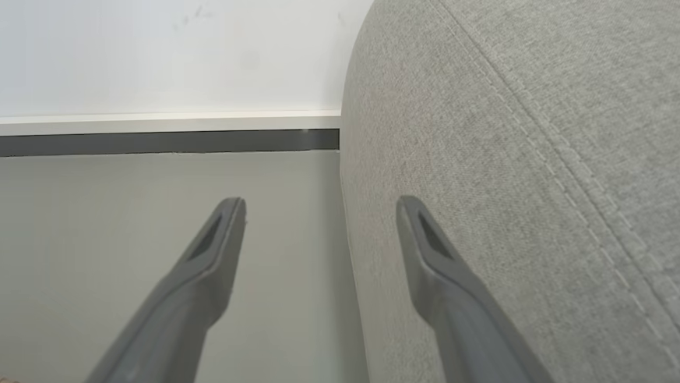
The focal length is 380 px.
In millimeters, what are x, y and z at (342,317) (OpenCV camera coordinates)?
(4, 137, 411)

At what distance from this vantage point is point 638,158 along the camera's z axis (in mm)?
106

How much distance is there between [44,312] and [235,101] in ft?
1.09

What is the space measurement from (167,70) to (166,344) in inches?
19.05

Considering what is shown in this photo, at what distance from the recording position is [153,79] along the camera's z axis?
48.3 cm

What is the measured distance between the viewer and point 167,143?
0.55 meters

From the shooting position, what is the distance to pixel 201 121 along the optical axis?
0.52 m

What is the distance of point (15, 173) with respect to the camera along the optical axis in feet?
1.68

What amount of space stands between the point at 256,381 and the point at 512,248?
32.5 cm

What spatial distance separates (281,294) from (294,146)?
234 millimetres

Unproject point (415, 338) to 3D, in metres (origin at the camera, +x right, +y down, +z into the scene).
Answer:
(0.033, 0.062, 0.160)

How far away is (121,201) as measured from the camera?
496 millimetres

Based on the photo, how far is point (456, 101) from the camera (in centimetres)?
16.4

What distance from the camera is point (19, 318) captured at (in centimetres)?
38.3

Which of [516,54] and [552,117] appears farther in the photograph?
[516,54]

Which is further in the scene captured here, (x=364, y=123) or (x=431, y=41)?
(x=364, y=123)

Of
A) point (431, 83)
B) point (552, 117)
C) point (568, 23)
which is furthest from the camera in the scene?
point (431, 83)

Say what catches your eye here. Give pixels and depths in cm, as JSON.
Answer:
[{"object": "dark skirting strip", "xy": [83, 140], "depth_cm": 53.3}]
